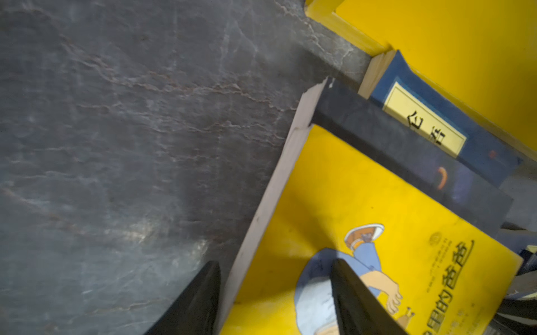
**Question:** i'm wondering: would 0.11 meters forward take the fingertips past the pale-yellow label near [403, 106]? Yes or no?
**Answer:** yes

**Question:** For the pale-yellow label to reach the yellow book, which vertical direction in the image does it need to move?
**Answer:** down

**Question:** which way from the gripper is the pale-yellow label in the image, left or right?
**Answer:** right

